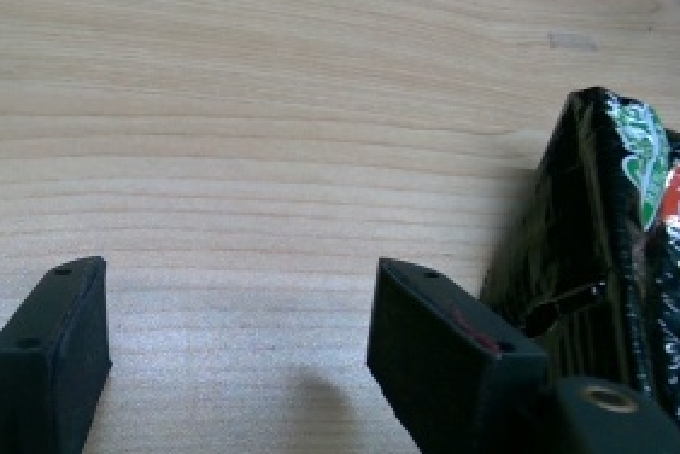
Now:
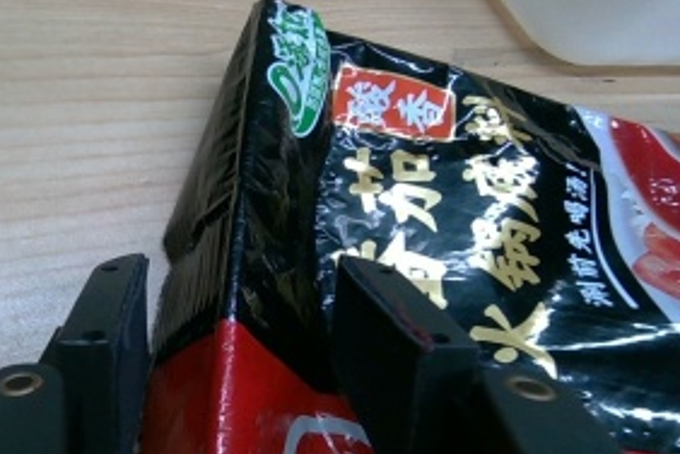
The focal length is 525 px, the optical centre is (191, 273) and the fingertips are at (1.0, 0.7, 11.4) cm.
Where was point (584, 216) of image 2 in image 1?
out of view
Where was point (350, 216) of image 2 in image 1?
out of view
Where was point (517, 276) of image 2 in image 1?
out of view
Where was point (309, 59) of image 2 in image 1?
[653, 154]
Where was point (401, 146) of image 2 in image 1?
out of view
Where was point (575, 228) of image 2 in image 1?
out of view
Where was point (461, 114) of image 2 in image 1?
out of view
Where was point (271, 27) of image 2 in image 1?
[611, 119]
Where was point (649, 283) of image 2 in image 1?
out of view
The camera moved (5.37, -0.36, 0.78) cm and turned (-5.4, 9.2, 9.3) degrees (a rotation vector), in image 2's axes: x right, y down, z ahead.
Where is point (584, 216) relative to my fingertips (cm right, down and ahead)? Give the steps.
In image 1: out of view, so can't triangulate
Depth ~ 13.2 cm
Right of the camera = (x - centre x) * depth / focal length = (584 - 191) * 13.2 / 525 = 9.9 cm
Down from the camera = (y - centre y) * depth / focal length = (216 - 273) * 13.2 / 525 = -1.4 cm
Offset = (right, down, depth) - fingertips = (9.9, -1.4, 13.2) - (1.0, 0.7, 11.4) = (8.9, -2.1, 1.8) cm
Is that point where the fingertips would close? no
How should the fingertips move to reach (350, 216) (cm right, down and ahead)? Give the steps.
In image 1: out of view, so can't triangulate
Depth ~ 12.2 cm
Right of the camera = (x - centre x) * depth / focal length = (350 - 191) * 12.2 / 525 = 3.7 cm
Down from the camera = (y - centre y) * depth / focal length = (216 - 273) * 12.2 / 525 = -1.3 cm
Offset = (right, down, depth) - fingertips = (3.7, -1.3, 12.2) - (1.0, 0.7, 11.4) = (2.7, -2.0, 0.8) cm
Is that point where the fingertips would close? maybe
